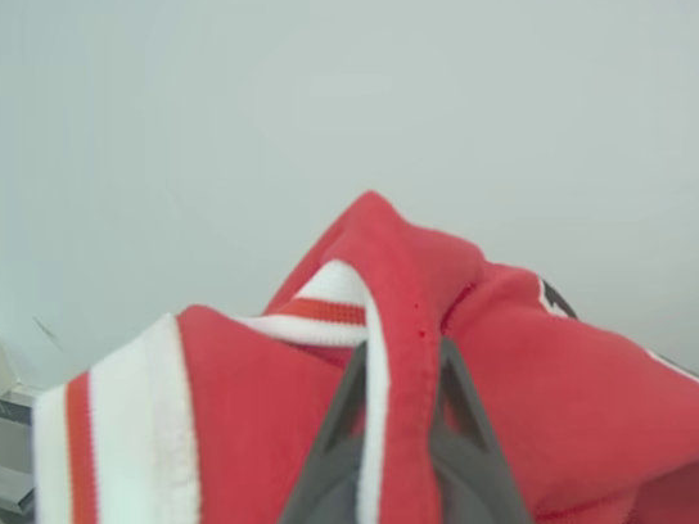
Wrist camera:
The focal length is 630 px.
(1) Report the depth difference of the spot at x=1, y=297 with respect to the spot at x=614, y=218. Give it in mm. Roughly is fine. Leave out the unit.
Solution: 319
(2) The spot at x=518, y=154 and the spot at x=1, y=297: distance? Give it in mm. Roughly is fine. Leave out the unit.
Solution: 629
(3) The spot at x=614, y=218 is how far from the spot at x=265, y=102? Give it in mm. Roughly is fine. Leave out the unit.
Solution: 285
(4) Is the spot at x=265, y=102 more in the foreground than the spot at x=37, y=321? Return a boolean.
Solution: true
(5) Are the camera and the spot at x=455, y=207 separated by more than 1000 mm? Return a boolean.
Solution: false
(6) what depth is the spot at x=518, y=154 at
Give it in mm. Roughly is fine. Leave out the unit.
Solution: 454
